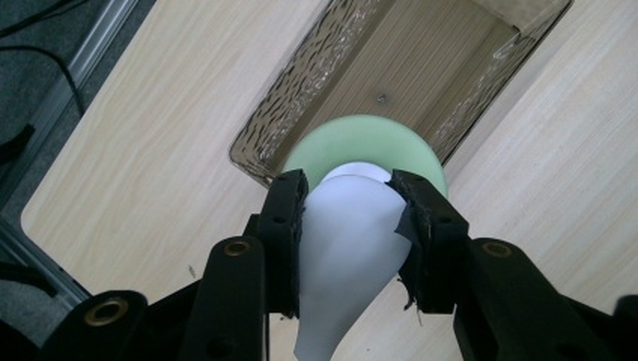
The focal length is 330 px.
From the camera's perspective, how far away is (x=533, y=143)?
1.044ft

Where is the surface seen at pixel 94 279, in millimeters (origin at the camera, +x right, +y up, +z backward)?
(-271, -118, -390)

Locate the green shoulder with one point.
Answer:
(369, 139)

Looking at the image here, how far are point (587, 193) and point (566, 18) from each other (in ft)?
0.552

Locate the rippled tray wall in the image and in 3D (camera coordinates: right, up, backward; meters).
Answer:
(301, 98), at (-0.018, 0.086, -0.343)

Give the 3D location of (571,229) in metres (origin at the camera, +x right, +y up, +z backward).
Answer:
(0.247, -0.048, -0.318)

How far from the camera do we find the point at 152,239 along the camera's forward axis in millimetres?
378

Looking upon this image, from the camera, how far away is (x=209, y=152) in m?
0.362

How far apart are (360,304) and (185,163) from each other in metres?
0.323

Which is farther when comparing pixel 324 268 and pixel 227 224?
pixel 227 224

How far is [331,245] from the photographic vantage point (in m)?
0.093

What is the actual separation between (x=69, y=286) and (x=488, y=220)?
4.136 feet

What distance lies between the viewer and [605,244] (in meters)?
0.314

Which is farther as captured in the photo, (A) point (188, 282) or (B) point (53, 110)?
(B) point (53, 110)

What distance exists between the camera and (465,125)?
0.268m

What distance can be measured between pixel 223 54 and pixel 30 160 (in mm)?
1115

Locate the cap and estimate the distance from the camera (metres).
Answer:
[349, 226], 0.094 metres

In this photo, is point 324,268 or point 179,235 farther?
point 179,235

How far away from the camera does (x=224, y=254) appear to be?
0.228 feet

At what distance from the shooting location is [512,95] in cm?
31.8
